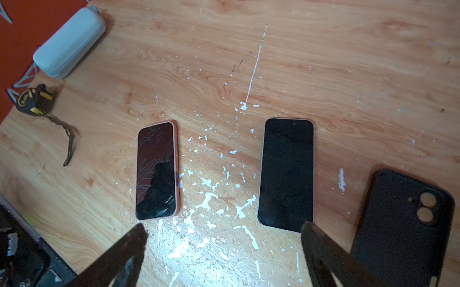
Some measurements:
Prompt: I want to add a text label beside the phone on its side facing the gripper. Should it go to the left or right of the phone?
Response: left

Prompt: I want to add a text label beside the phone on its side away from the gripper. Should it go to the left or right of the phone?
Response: right

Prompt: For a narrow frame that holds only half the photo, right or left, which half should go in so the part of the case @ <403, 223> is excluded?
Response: left

